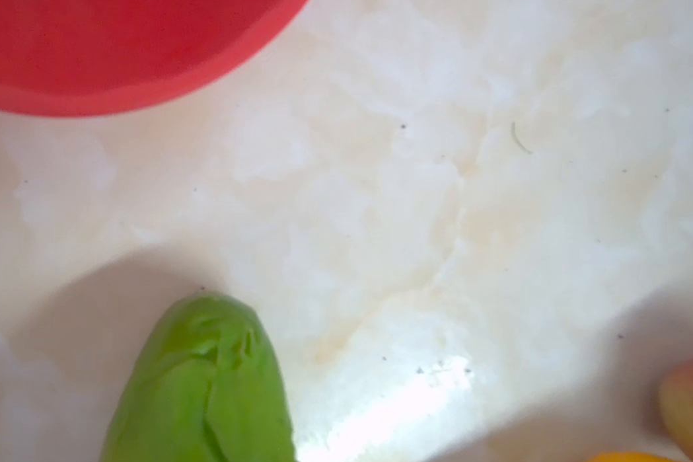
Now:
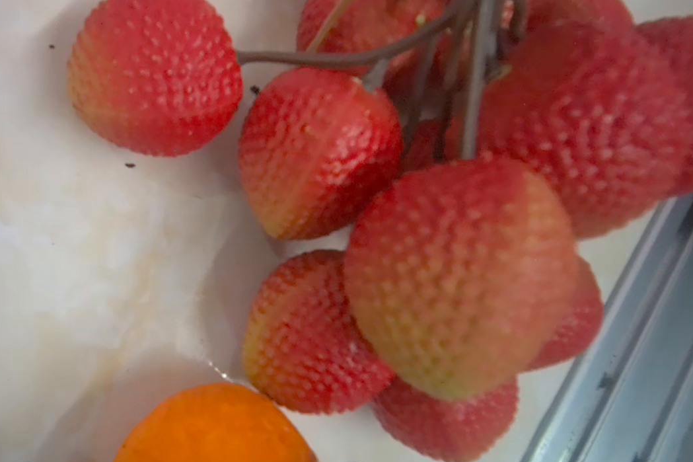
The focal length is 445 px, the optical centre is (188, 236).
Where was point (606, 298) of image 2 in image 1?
out of view
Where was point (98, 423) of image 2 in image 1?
out of view
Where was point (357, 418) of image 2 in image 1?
out of view
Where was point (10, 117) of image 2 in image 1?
[574, 392]
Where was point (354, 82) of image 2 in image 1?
out of view
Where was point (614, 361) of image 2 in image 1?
out of view
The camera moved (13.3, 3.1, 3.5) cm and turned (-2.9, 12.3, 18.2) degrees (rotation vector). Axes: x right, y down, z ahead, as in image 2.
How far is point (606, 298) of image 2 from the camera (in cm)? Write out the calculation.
In image 1: out of view, so can't triangulate
Depth: about 17.4 cm
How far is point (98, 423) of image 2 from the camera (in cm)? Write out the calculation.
In image 1: out of view, so can't triangulate
Depth: about 11.5 cm
